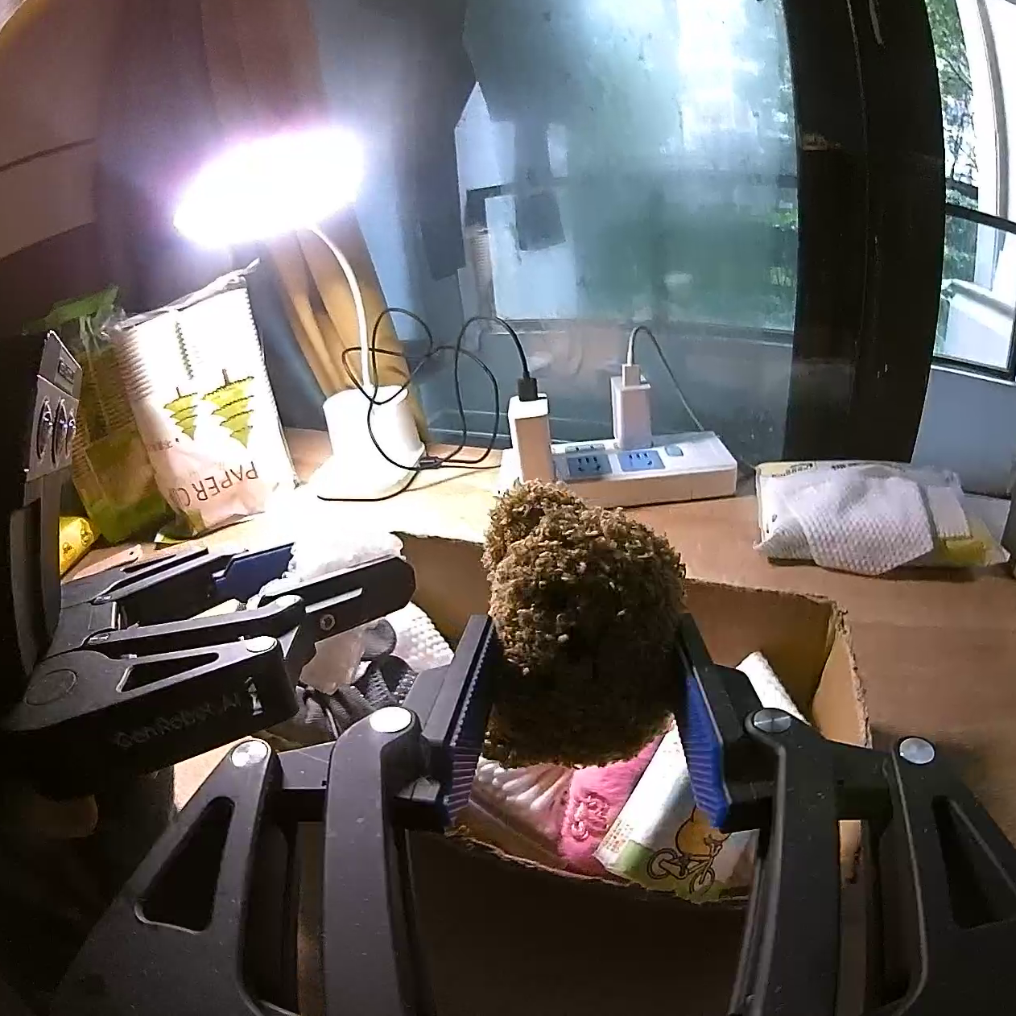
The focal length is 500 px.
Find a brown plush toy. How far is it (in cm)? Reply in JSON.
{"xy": [585, 585], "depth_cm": 10.5}
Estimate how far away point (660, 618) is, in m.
0.107
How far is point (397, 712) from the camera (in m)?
0.080
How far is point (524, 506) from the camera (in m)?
0.125
